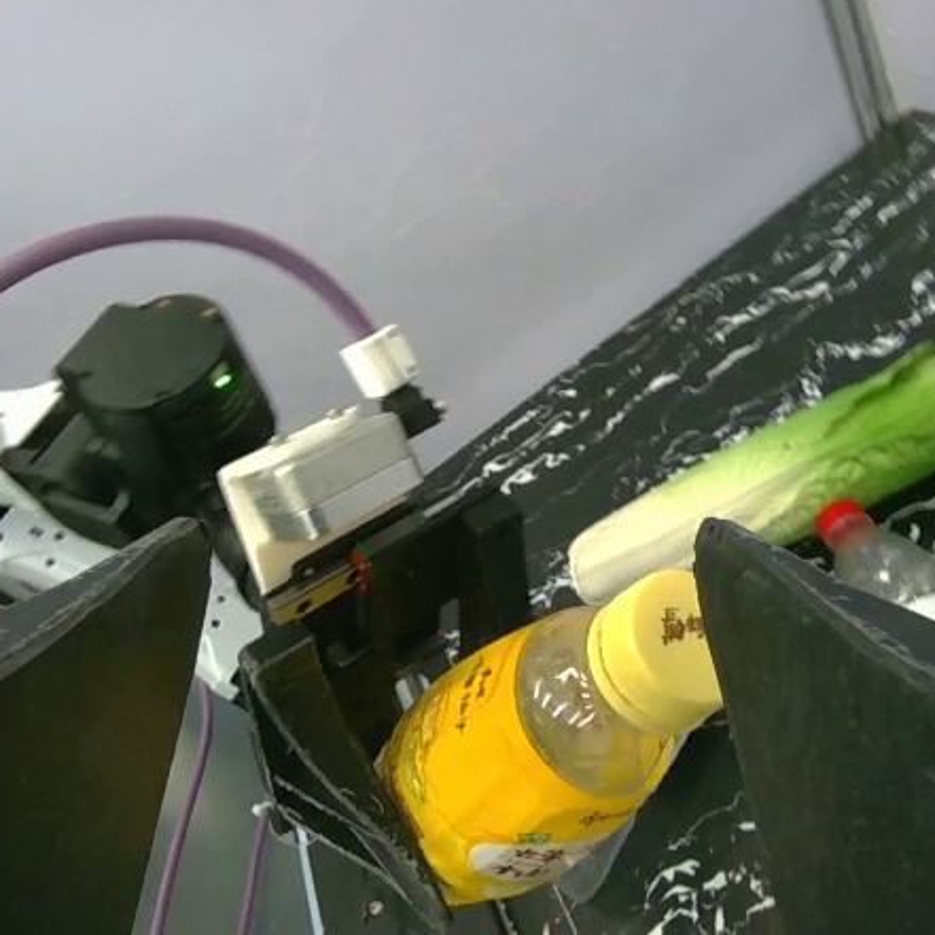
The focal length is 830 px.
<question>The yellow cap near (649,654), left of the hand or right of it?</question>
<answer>Right.</answer>
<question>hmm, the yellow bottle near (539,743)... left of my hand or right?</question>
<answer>Right.</answer>
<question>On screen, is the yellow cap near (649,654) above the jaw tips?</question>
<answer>No.</answer>
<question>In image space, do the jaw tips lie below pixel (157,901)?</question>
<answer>No.</answer>
